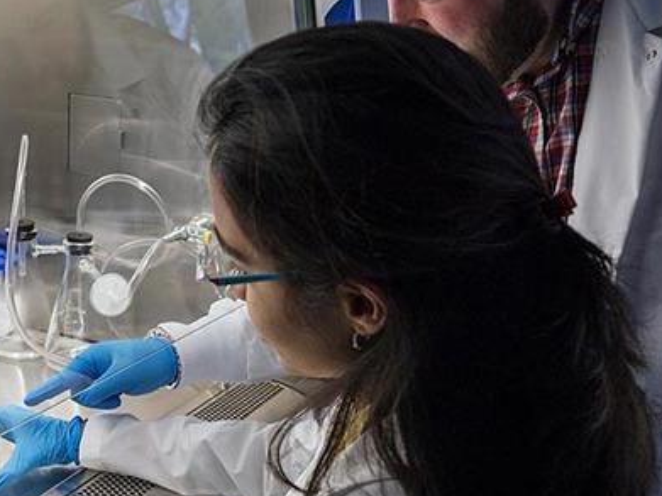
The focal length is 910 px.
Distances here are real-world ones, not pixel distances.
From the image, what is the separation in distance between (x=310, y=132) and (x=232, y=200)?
133 mm

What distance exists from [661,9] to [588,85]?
16cm

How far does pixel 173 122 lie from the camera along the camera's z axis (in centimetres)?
180

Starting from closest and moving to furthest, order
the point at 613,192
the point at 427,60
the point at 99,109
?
the point at 427,60 < the point at 613,192 < the point at 99,109

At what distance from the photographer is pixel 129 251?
71.4 inches

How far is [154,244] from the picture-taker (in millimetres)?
1801

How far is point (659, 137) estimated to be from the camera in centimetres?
131

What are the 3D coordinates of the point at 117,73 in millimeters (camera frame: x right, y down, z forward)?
(-418, -342, 1755)

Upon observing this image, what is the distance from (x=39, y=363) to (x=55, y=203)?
0.34 m

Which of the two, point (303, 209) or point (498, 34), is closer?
point (303, 209)

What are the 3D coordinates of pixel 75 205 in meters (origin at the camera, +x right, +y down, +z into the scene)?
(-0.52, -0.09, 1.81)

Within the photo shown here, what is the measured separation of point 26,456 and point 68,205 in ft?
2.19

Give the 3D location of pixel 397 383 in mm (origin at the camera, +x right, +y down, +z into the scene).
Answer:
(64, 134, 924)

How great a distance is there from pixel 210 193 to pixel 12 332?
89 cm

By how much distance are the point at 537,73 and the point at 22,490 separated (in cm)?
100

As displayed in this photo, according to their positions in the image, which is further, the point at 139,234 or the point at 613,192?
the point at 139,234

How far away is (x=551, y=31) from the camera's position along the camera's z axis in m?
1.41

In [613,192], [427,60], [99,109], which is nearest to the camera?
[427,60]

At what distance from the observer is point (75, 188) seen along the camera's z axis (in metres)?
1.80

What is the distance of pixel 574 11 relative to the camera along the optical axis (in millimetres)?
1400

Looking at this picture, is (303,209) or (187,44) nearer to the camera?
(303,209)

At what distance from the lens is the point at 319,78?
34.3 inches

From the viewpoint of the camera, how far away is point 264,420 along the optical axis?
1.48 metres
